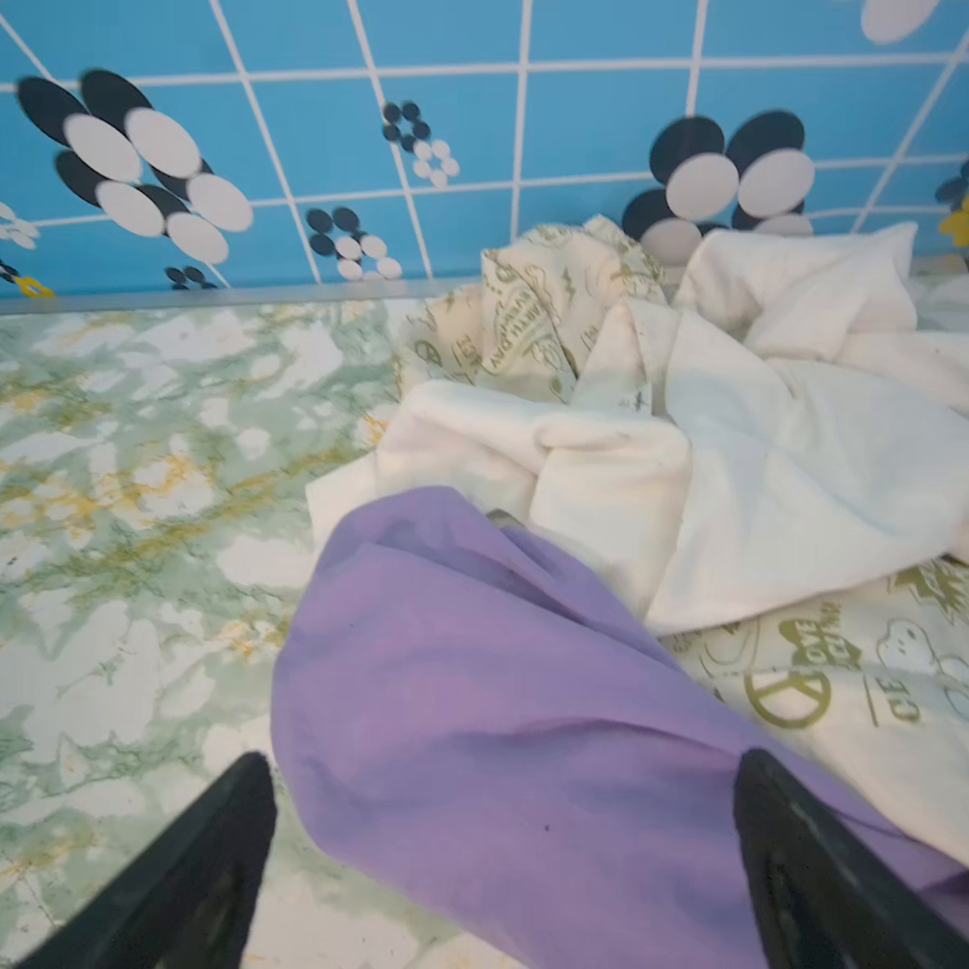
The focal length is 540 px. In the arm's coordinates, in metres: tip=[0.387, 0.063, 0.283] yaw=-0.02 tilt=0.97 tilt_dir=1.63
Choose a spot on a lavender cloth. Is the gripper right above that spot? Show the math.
Lavender cloth: at (508, 755)
Spot straight below the gripper: (529, 781)
Offset right in the image ≈ -0.008 m
Offset up in the image ≈ 0.009 m
Image right, in the arm's axes = (cos(yaw), sin(yaw)) = (cos(-0.02), sin(-0.02)) = (1.000, -0.020)
Image up, in the arm's axes = (-sin(yaw), cos(yaw)) = (0.020, 1.000)
Move = offset right · image right + offset up · image up = -0.008 · (1.000, -0.020) + 0.009 · (0.020, 1.000) = (-0.008, 0.009) m
New position = tip + move = (0.387, 0.063) + (-0.008, 0.009) = (0.379, 0.072) m
Length of the move = √((-0.008)² + 0.009²) = 0.012 m
Lined up (within 0.02 m)? 0.012 < 0.02, so yes
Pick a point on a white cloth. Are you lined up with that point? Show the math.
White cloth: at (653, 472)
Spot straight below the gripper: (529, 781)
Offset right in the image ≈ 0.065 m
Offset up in the image ≈ 0.124 m
Image right, in the arm's axes = (cos(yaw), sin(yaw)) = (cos(-0.02), sin(-0.02)) = (1.000, -0.020)
Image up, in the arm's axes = (-sin(yaw), cos(yaw)) = (0.020, 1.000)
Move = offset right · image right + offset up · image up = 0.065 · (1.000, -0.020) + 0.124 · (0.020, 1.000) = (0.067, 0.123) m
New position = tip + move = (0.387, 0.063) + (0.067, 0.123) = (0.454, 0.186) m
Length of the move = √(0.067² + 0.123²) = 0.140 m
Lined up (within 0.02 m)? 0.140 ≥ 0.02, so no
